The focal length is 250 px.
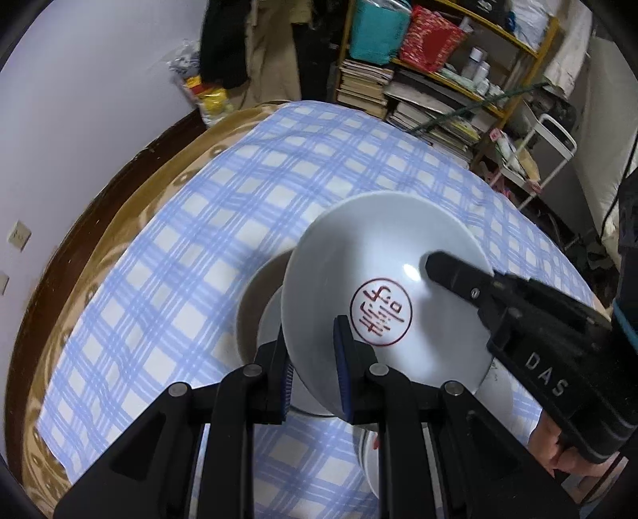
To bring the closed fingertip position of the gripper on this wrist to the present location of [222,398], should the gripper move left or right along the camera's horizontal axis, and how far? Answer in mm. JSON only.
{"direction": "left", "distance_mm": 27}

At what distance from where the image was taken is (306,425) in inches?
7.35

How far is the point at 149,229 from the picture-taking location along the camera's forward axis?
0.26 meters

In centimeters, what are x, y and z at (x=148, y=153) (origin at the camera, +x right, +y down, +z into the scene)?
(-71.2, -45.4, 79.5)

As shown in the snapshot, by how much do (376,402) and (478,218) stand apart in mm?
350

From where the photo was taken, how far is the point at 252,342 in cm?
15.8

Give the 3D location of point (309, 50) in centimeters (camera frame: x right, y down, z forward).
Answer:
(-2.5, -82.0, 70.2)

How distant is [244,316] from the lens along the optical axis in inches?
6.35

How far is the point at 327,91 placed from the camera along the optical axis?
0.85 m

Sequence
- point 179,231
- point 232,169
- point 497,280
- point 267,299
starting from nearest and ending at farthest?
point 497,280, point 267,299, point 179,231, point 232,169

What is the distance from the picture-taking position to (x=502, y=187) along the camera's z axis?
3.059 ft

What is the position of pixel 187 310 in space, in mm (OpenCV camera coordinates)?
(-128, 49, 218)

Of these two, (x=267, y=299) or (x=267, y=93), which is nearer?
(x=267, y=299)

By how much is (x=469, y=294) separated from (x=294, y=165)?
0.27m

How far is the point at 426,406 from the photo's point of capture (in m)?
0.06

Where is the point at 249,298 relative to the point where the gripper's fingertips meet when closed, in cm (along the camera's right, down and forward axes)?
(-4.6, -0.8, 3.5)

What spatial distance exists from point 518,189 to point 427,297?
56.14 inches

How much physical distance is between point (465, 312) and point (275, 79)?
101.2 cm

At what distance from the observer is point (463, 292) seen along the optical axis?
0.369 ft

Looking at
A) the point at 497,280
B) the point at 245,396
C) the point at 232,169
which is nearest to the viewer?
the point at 245,396

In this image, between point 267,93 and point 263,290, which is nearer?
point 263,290

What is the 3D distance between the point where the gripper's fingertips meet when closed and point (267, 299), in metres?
0.05

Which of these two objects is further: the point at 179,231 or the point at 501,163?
the point at 501,163

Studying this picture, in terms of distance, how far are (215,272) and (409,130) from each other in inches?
34.83

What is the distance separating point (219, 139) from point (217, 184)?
0.15 m

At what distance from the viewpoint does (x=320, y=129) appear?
1.176 feet

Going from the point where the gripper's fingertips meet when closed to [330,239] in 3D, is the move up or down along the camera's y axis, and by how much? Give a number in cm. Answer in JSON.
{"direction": "up", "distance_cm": 4.5}
